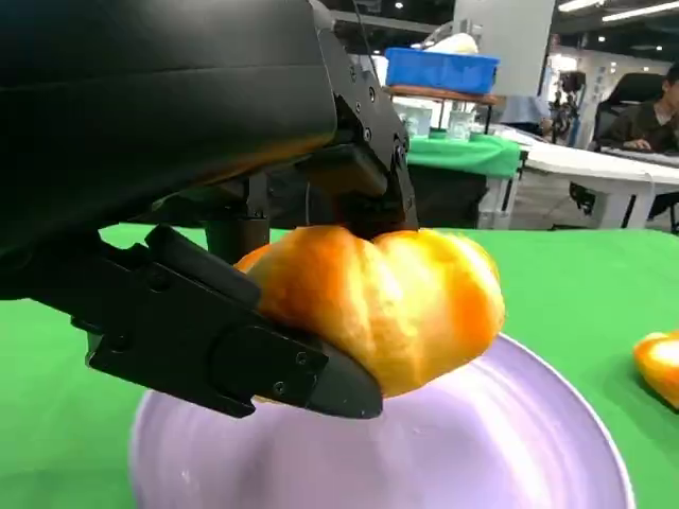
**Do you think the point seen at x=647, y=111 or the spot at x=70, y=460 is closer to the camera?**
the spot at x=70, y=460

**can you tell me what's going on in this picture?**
a black robot gripper is holding a golden-brown piece of bread over a light purple plate on a green table, with an office or lab area behind it.

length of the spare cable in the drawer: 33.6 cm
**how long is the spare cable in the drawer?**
the spare cable is 33.6 cm long.

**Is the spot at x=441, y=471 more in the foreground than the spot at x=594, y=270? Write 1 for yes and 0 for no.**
1

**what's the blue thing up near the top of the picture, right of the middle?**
a plastic bin

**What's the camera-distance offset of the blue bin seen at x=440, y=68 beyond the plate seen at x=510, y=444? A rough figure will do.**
about 71 cm

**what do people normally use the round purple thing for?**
serving or holding food

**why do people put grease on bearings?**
it cuts down friction and wear so the parts turn smoothly.

